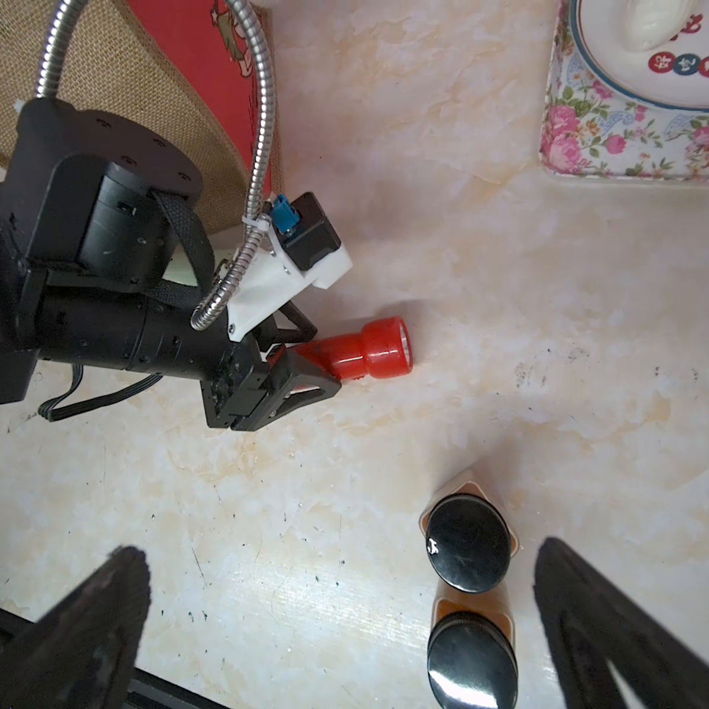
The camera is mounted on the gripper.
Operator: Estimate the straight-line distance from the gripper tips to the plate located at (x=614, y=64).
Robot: 41.3 centimeters.
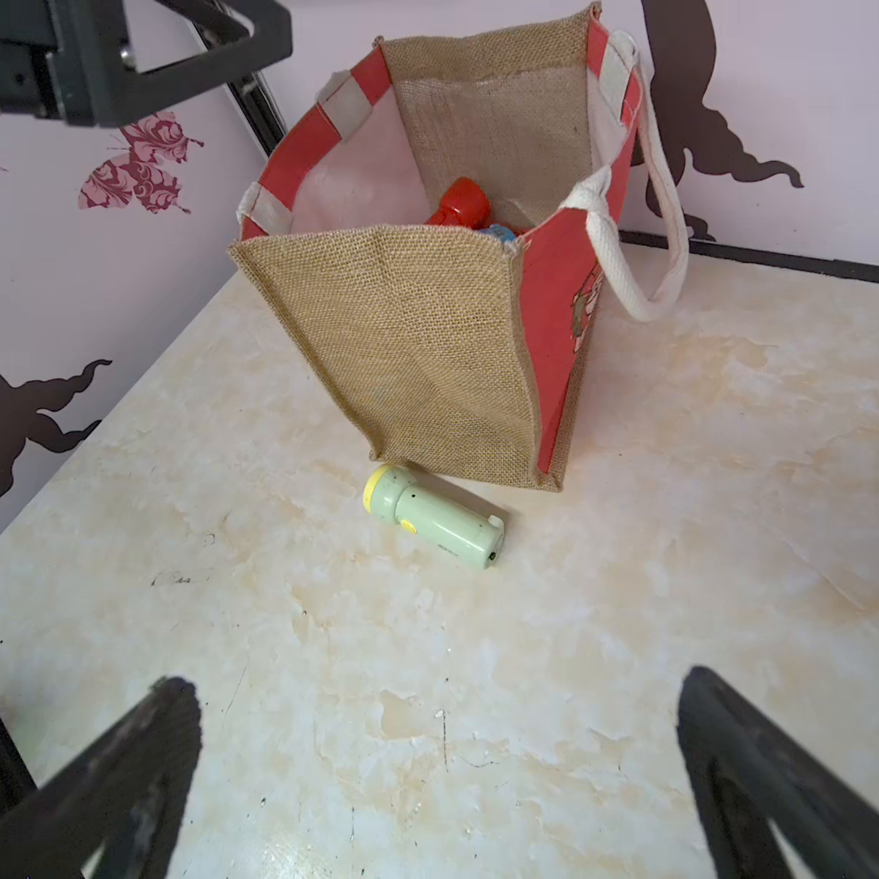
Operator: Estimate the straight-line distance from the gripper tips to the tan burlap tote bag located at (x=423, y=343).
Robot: 24.4 centimeters.
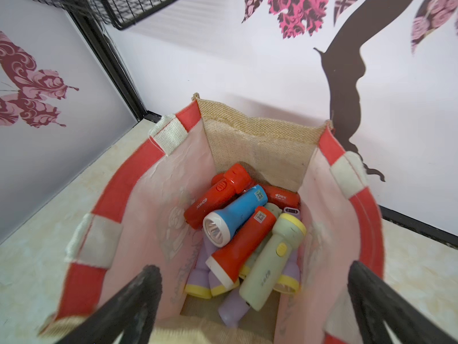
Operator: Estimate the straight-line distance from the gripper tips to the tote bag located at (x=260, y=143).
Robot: 18.9 centimeters.
